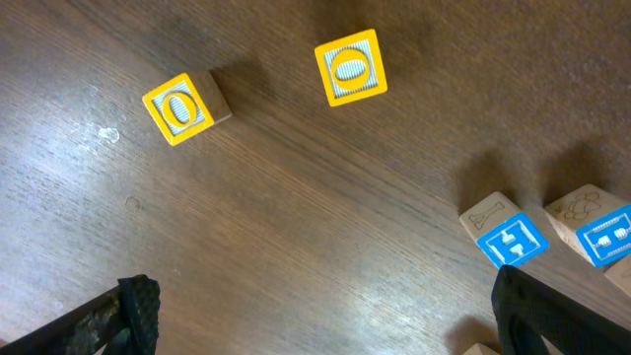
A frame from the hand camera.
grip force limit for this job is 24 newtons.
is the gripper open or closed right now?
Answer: wide open
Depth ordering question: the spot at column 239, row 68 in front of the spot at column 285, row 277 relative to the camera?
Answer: Yes.
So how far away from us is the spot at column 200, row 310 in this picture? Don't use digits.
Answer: Twenty-six centimetres.
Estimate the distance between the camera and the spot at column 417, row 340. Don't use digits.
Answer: Twenty-five centimetres.
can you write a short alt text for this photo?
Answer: a gripper's view of colorful wooden letter blocks scattered on a brown wood surface.
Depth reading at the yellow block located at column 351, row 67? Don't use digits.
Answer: Sixteen centimetres.
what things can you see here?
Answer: wooden letter blocks, a wooden surface, black gripper fingers
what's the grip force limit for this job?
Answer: the grip force limit is 24 newtons.
